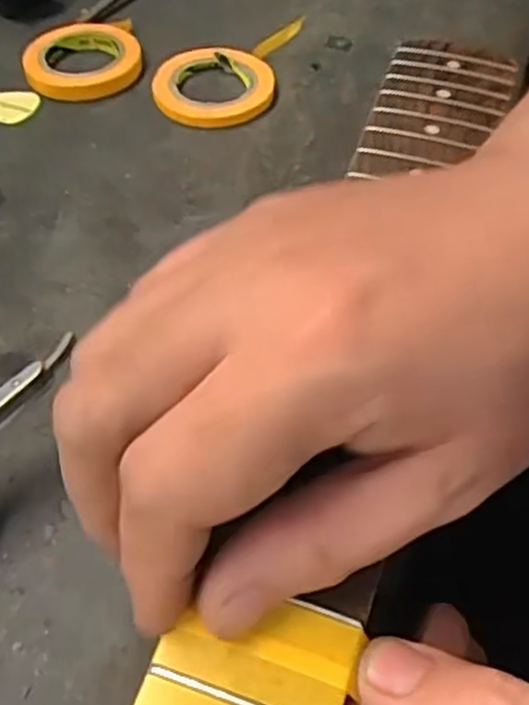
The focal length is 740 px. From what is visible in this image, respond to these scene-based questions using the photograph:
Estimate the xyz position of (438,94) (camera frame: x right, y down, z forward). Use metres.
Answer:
(0.074, -0.111, 0.323)

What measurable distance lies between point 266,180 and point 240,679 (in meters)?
0.221

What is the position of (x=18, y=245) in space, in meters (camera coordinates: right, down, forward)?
(-0.102, -0.044, 0.303)

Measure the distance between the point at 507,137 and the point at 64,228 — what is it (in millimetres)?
181

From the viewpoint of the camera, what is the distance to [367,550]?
0.171 meters

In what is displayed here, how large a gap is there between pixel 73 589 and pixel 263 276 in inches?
4.54

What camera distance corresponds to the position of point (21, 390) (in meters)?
0.219

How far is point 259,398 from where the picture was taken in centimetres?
14.6

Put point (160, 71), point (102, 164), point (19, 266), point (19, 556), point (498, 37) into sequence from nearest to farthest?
point (19, 556) → point (19, 266) → point (102, 164) → point (160, 71) → point (498, 37)

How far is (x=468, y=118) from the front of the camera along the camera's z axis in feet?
1.030

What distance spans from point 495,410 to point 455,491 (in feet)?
0.071

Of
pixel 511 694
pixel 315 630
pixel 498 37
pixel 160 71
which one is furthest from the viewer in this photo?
pixel 498 37

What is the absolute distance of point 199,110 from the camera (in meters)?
0.350

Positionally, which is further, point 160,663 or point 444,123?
point 444,123

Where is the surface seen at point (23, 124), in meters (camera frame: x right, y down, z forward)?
(-0.116, -0.110, 0.355)

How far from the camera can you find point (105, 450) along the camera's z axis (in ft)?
0.546

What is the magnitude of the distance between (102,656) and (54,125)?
0.253 m

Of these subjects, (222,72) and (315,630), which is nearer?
(315,630)

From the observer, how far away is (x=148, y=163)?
0.338 m

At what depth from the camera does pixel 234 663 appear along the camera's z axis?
0.175 metres

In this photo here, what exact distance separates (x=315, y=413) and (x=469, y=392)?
3.4 cm

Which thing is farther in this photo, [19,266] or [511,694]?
[19,266]

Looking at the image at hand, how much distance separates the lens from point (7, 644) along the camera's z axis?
204 millimetres
